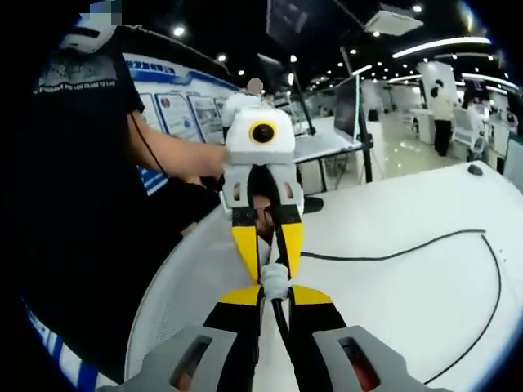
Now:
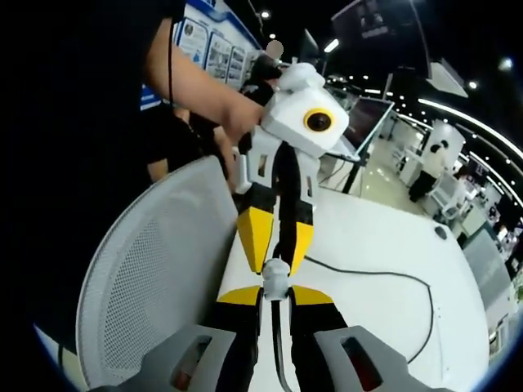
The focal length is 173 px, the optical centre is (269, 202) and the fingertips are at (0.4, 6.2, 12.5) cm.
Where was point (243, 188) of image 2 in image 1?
[227, 216]
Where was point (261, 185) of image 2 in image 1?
[239, 207]
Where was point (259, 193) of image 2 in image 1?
[237, 214]
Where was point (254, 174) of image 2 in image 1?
[231, 201]
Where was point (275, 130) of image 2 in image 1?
[238, 159]
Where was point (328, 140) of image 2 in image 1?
[283, 143]
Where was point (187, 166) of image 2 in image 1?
[204, 218]
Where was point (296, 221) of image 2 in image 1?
[281, 224]
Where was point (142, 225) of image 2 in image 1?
[176, 279]
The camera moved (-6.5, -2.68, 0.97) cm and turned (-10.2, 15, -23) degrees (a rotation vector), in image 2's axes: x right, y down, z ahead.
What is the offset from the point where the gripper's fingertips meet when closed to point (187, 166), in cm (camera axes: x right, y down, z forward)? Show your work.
Match in image 1: (204, 218)
Lens distortion: too large to triangulate
Estimated depth ≈ 28.0 cm
Right of the camera ≈ -14.6 cm
Down from the camera ≈ -6.6 cm
Offset = (right, down, depth) − fingertips = (-14.6, -6.6, 28.0) − (0.4, 6.2, 12.5) = (-15.0, -12.8, 15.5) cm
Would the fingertips close on that exact spot? no
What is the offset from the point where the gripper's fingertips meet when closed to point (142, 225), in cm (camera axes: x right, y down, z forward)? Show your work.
Match in image 1: (176, 279)
Lens distortion: large, but it has little effect on this depth
Without the rotation = (176, 279) rotated by (10.2, -15, 23) degrees = (91, 199)
Disparity in x = 91 − 142 = -51 px
Pixels from centre = 91 − 269 = -178 px
Depth = (focal length × move right − pixels from centre × move ahead) / disparity = (173 × (-6.5) − (-178) × 0.97) / (-51) = (-1124.5 − (-172.66)) / (-51) = -951.84 / (-51) = 18.7 cm
Right of the camera ≈ -17.2 cm
Down from the camera ≈ 3.1 cm
Offset = (right, down, depth) − fingertips = (-17.2, 3.1, 18.7) − (0.4, 6.2, 12.5) = (-17.6, -3.1, 6.2) cm
Would the fingertips close on that exact spot? no
